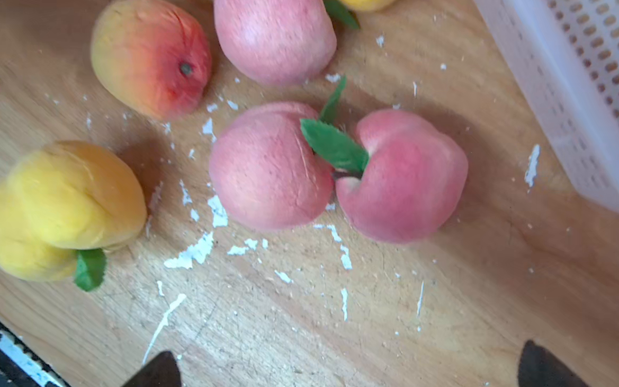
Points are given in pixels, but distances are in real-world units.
Input: What's the spatial distance between the spot at pixel <114, 377> and the spot at pixel <129, 239>?
Output: Roughly 9.1 centimeters.
Input: What's the spatial distance between the spot at pixel <467, 363> and the spot at pixel <101, 135>?
Output: Roughly 30.4 centimeters.
Input: What's the spatial distance between the spot at pixel <229, 19> and the spot at pixel <298, 323>?
Output: Roughly 18.6 centimeters.
Input: ok so the spot at pixel <101, 135> and the spot at pixel <467, 363>, which one is further away from the camera in this shot
Output: The spot at pixel <101, 135> is the farther one.
Input: From the viewpoint of this shot, is the spot at pixel <229, 19> under 34 centimeters away? Reply YES or NO.
Output: YES.
